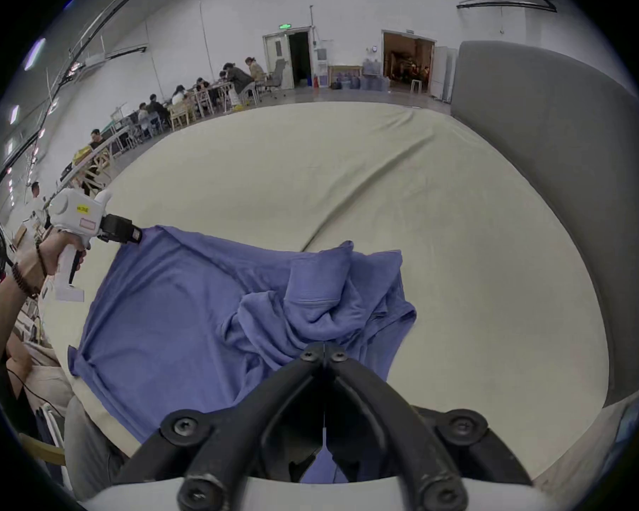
camera-to-surface at (154,324) distance:
215 mm
farther from viewpoint the surface at (426,324) vs the surface at (312,244):
the surface at (312,244)
more distant: the surface at (301,132) or the surface at (329,149):
the surface at (301,132)
measured distance the surface at (312,244) to the surface at (154,324):
264 mm
measured depth of the surface at (435,110):
3036 mm
